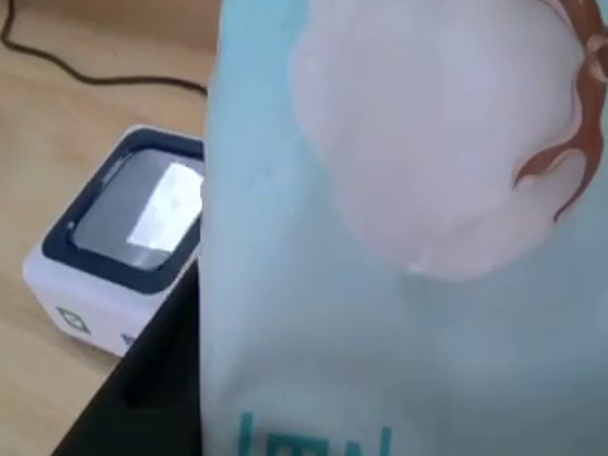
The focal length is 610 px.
Less than 5 in between the lens and the surface at <154, 295>? (yes/no)
Answer: No.
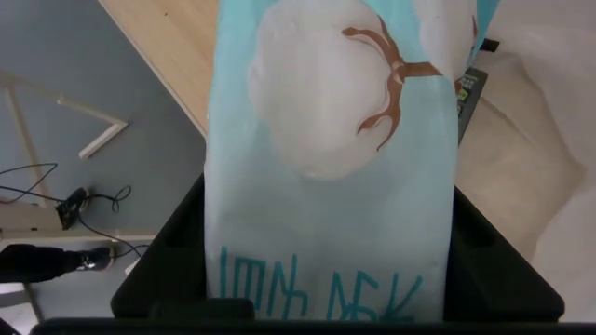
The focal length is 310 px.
Less than 40 in between the lens and the surface at <141, 199>? (yes/no)
Answer: No.
